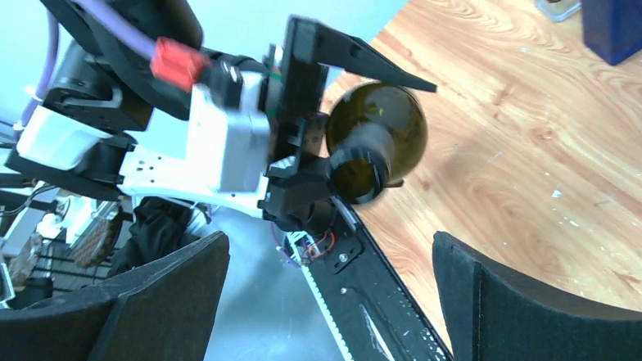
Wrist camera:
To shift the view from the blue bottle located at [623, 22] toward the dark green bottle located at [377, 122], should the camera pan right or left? left
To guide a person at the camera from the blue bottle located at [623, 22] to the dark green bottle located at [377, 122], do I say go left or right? left
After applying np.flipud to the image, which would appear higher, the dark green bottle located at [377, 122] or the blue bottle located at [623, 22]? the dark green bottle
